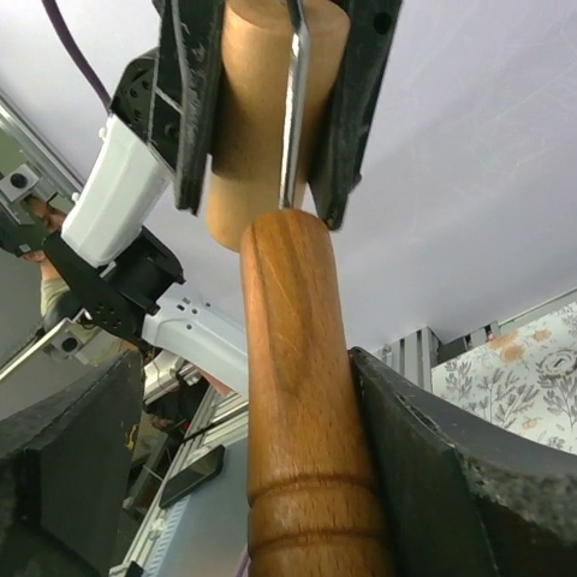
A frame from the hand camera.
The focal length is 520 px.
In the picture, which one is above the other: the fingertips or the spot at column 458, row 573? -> the fingertips
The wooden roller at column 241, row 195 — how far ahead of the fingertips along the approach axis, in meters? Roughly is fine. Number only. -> 0.07
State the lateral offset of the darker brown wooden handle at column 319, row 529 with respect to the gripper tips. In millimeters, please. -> right 14
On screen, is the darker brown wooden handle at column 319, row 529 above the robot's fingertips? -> no
